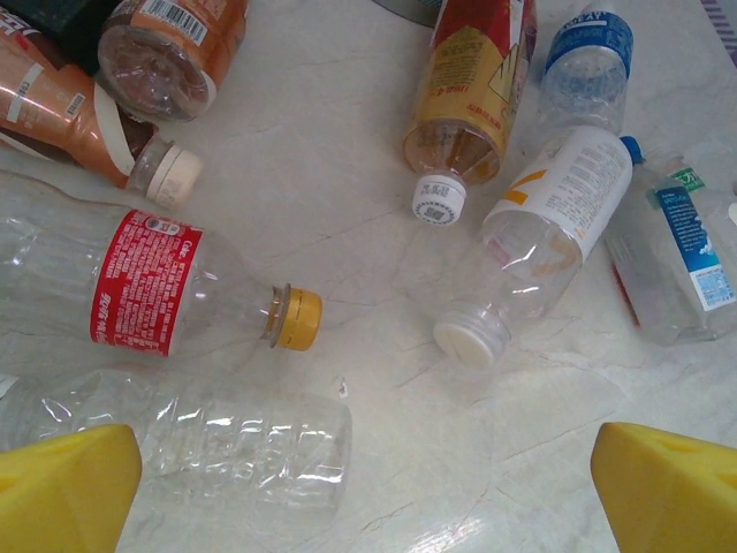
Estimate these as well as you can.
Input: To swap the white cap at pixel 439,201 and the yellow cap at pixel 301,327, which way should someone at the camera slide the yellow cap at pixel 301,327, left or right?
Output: right
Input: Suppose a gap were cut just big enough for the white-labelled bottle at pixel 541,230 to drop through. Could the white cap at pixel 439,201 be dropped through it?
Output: yes
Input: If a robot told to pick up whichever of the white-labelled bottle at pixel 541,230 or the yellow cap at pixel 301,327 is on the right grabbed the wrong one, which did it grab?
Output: the yellow cap
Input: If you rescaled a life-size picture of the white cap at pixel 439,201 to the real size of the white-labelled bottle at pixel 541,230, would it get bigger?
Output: yes
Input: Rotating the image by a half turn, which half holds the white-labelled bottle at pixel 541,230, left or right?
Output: left
